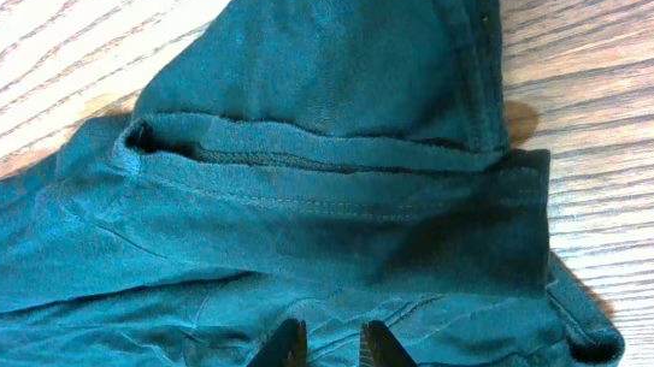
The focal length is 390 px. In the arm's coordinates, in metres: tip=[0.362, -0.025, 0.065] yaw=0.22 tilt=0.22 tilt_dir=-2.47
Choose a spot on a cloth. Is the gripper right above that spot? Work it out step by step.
Cloth: pixel (306, 189)
Where the gripper would land: (368, 197)
Offset right in the picture ≈ -0.020 m
Offset up in the picture ≈ 0.012 m
Picture right, in the arm's axes = (cos(yaw), sin(yaw)) = (cos(0.22), sin(0.22)) = (0.976, 0.218)
Picture up, in the arm's axes = (-sin(yaw), cos(yaw)) = (-0.218, 0.976)
Move = offset right * picture right + offset up * picture up = -0.020 * (0.976, 0.218) + 0.012 * (-0.218, 0.976) = (-0.022, 0.007) m
Goal = tip + move = (0.362, -0.025) + (-0.022, 0.007) = (0.340, -0.018) m
Distance to move = sqrt((-0.022)^2 + 0.007^2) = 0.023 m
Lined up (within 0.02 m)? 0.023 >= 0.02, so no
